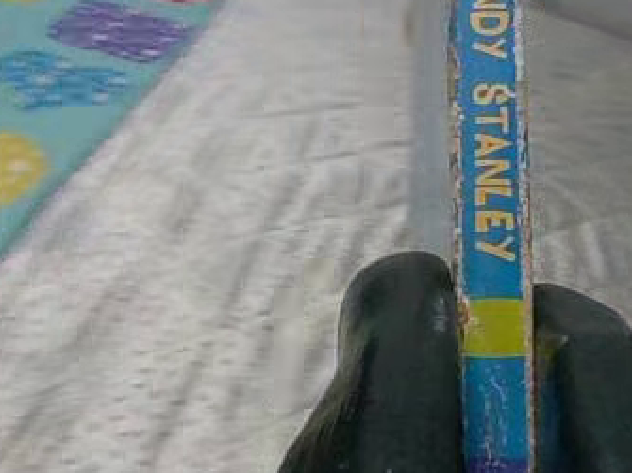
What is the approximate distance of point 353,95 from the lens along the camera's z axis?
38.22 inches

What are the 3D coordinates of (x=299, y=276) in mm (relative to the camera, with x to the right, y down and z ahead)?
(-13, 34, 670)

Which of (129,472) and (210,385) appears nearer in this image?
(129,472)

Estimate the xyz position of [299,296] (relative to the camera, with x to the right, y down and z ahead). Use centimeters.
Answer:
(-1.3, 5.1, 65.0)

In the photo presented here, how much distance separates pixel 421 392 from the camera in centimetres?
6.6

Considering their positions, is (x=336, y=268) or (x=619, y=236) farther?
(x=619, y=236)

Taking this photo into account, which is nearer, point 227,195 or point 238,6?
point 227,195

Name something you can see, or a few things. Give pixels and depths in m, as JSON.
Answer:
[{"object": "book", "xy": [491, 183], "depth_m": 0.083}]

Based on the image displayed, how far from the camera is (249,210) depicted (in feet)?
2.406

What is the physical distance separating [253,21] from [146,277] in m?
0.560

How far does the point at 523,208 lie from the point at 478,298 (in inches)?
0.47

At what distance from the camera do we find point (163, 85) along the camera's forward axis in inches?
35.11

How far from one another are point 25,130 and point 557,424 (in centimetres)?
76.6

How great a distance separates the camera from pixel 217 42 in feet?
3.317

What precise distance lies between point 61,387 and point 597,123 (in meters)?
0.831

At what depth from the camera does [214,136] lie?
825 millimetres

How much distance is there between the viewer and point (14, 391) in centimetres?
52.8

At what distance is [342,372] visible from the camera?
0.076 meters
